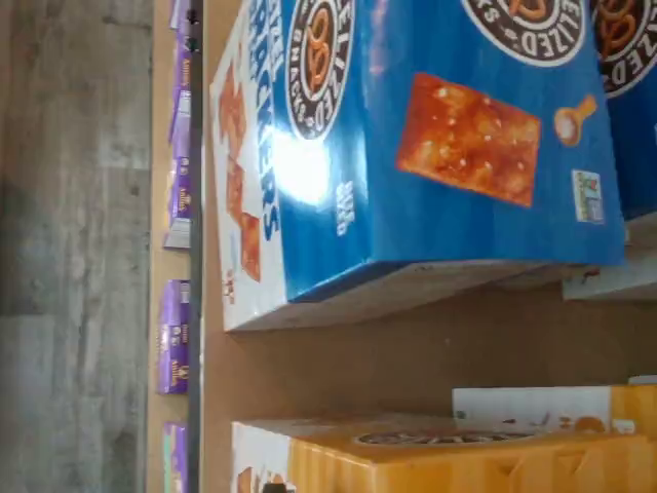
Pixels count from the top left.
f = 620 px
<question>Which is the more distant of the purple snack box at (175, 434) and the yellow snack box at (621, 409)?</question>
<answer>The purple snack box</answer>
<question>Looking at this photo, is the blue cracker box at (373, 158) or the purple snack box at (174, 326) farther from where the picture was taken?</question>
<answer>The purple snack box</answer>
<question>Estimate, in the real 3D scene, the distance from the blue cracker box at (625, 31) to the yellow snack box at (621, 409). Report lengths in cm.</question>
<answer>13.9 cm</answer>
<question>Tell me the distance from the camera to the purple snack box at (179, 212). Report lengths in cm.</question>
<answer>79.4 cm</answer>
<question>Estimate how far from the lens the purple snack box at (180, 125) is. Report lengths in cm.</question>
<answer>81.8 cm</answer>
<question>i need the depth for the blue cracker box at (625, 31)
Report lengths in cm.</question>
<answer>22.2 cm</answer>
